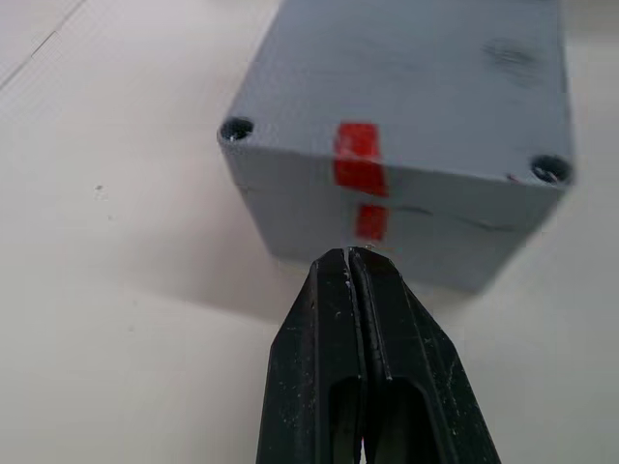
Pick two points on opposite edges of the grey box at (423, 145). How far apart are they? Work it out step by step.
Physical size ≈ 7.8 cm
Endpoints: (221, 145), (571, 145)
Apparent size = 571 - 221 = 350 px
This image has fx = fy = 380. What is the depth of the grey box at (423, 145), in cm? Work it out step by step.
Depth = focal length · physical size / apparent size = 380 · 7.8 / 350 = 8.5 cm
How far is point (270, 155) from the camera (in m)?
0.087
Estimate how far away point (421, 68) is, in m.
0.095
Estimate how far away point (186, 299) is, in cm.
13.6
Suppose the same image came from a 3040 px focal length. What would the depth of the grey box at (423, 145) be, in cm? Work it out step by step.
Depth = focal length · physical size / apparent size = 3040 · 7.8 / 350 = 67.7 cm
